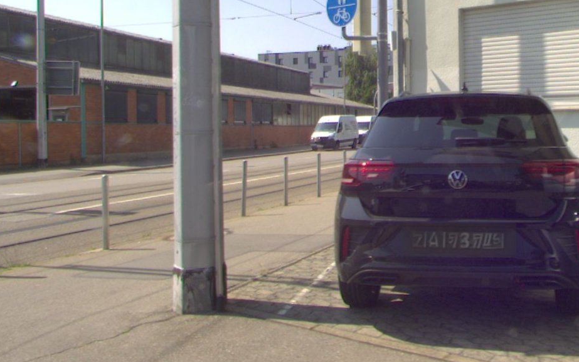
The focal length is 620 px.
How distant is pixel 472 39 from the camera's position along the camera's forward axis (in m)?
8.22

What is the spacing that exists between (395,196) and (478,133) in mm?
672

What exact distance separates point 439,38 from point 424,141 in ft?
16.4

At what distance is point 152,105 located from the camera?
36.0 metres

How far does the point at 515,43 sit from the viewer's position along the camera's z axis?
306 inches

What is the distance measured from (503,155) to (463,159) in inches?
10.1

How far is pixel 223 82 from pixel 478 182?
6.87ft

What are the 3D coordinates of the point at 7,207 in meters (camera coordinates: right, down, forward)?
(-5.37, 0.45, 13.39)

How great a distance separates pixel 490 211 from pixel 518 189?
0.21 metres

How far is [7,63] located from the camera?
33.6m

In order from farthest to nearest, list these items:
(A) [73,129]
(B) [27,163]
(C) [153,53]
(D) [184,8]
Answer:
1. (C) [153,53]
2. (A) [73,129]
3. (B) [27,163]
4. (D) [184,8]

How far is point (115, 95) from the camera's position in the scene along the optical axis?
3368 cm

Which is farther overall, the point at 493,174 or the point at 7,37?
the point at 7,37

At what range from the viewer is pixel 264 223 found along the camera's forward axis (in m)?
9.47

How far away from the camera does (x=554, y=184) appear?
3.45 meters

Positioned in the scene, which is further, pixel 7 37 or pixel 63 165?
pixel 7 37

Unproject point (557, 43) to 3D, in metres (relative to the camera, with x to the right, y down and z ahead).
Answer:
(3.44, -1.69, 7.37)

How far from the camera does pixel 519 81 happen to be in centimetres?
776

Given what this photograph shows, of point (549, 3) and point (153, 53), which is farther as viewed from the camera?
point (153, 53)

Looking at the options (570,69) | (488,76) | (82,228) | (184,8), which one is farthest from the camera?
(82,228)

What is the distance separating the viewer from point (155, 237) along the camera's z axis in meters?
8.95

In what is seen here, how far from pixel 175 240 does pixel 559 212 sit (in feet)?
19.1

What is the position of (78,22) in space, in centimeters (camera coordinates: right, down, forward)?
(-1262, -943, 4032)
